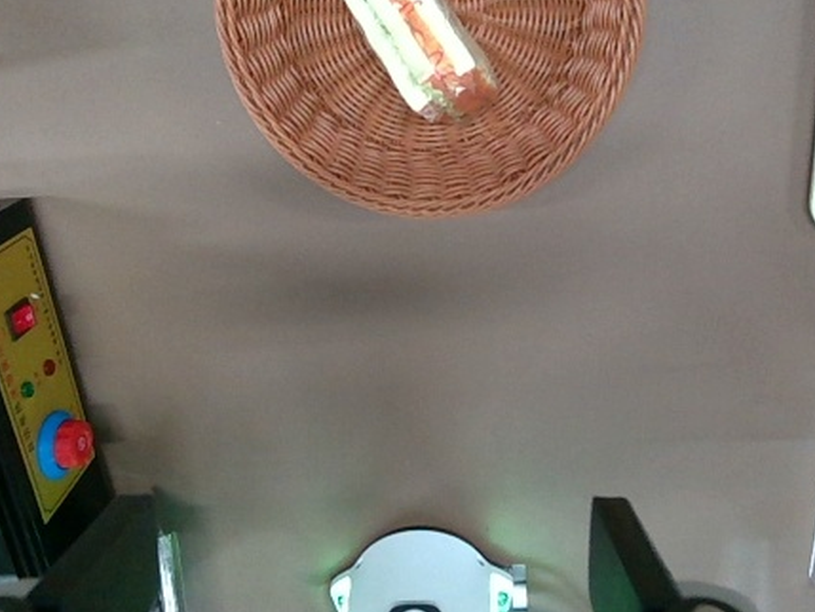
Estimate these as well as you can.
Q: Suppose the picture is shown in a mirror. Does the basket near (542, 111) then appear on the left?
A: Yes.
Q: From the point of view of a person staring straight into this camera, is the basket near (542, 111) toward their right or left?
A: Left.
